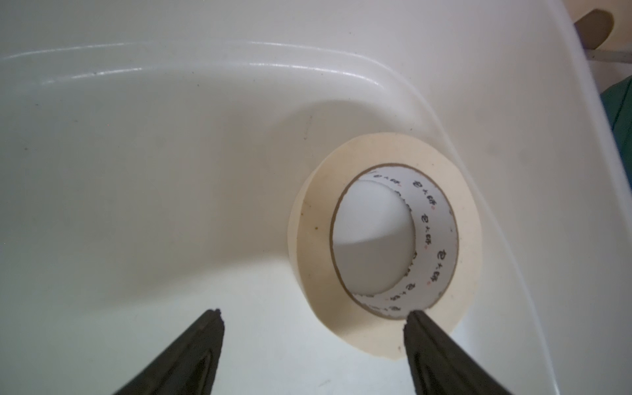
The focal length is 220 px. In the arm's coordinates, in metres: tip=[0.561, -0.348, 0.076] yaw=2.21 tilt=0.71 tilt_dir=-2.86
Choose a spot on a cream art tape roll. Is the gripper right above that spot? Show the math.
Cream art tape roll: at (391, 159)
Spot straight below the gripper: (294, 297)
Gap right in the image: about 0.048 m
Gap up in the image: about 0.075 m
Image right, in the arm's axes = (cos(yaw), sin(yaw)) = (cos(2.21), sin(2.21)) = (-0.597, 0.803)
Image up, in the arm's axes = (-sin(yaw), cos(yaw)) = (-0.803, -0.597)
Move = gap right * image right + gap up * image up = 0.048 * (-0.597, 0.803) + 0.075 * (-0.803, -0.597) = (-0.089, -0.006) m
New position = tip + move = (0.561, -0.348) + (-0.089, -0.006) = (0.472, -0.354) m
Distance to move = sqrt((-0.089)^2 + (-0.006)^2) = 0.089 m
Lined up (within 0.02 m)? 0.089 >= 0.02, so no
